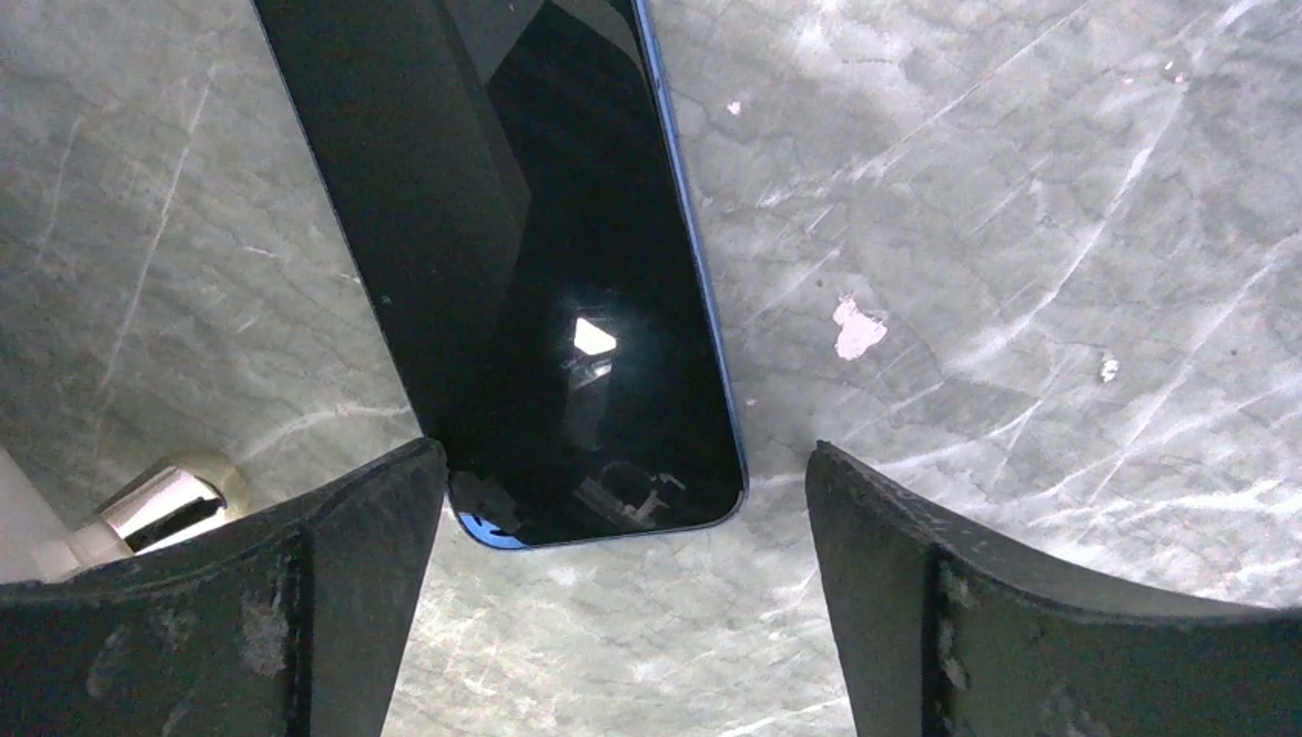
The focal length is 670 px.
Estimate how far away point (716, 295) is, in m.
0.141
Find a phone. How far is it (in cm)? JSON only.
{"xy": [485, 115], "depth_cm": 12.6}
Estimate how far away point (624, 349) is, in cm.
14.1
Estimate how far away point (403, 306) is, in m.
0.142
